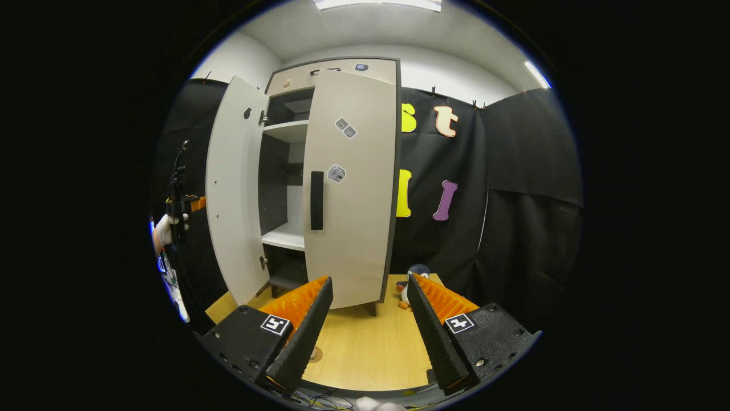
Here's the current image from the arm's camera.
1. please estimate depth for the spot at (429, 186)
Give it in cm. Reply in plain English.
The spot at (429, 186) is at a depth of 99.8 centimetres.
2. The spot at (458, 108) and the spot at (276, 250): which one is nearer to the camera? Reply in plain English.
Looking at the spot at (458, 108) and the spot at (276, 250), the camera sits closer to the spot at (276, 250).
3. Tell me how far into the scene the shelves at (288, 131) sits, measured from the camera. Give it in cm. Reply in plain English.
The shelves at (288, 131) are at a depth of 50.9 centimetres.
4. What's the depth to the tabletop at (365, 343) (cm)? Reply in plain English.
The photo places the tabletop at (365, 343) at a depth of 44.4 centimetres.
5. Please give distance of the tabletop at (365, 343) from the shelves at (288, 131). Give it in cm. Reply in plain English.
distance from the tabletop at (365, 343) to the shelves at (288, 131) is roughly 91.4 centimetres
6. From this vantage point, how far off is the spot at (264, 223) (cm)? Reply in plain English.
The camera depth at the spot at (264, 223) is 62.8 centimetres.
